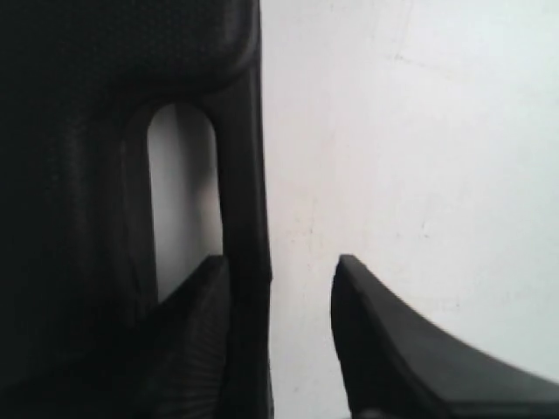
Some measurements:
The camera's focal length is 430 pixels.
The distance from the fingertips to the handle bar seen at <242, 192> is 1.3 inches.
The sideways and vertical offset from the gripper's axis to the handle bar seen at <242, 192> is 0.5 inches left and 1.1 inches up.
